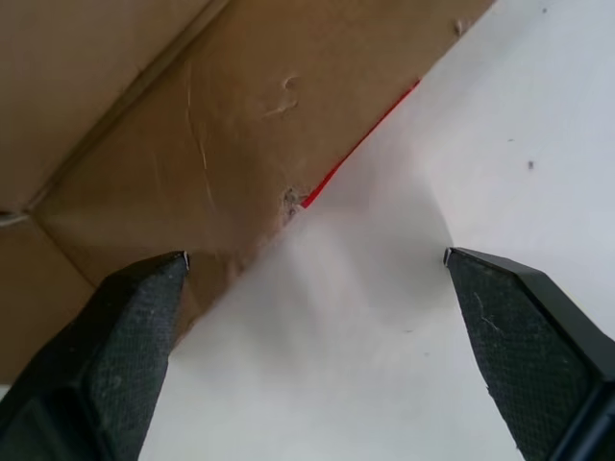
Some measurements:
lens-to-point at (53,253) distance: 10 cm
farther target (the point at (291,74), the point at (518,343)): the point at (291,74)
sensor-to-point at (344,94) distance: 9 cm
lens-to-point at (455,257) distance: 9 cm
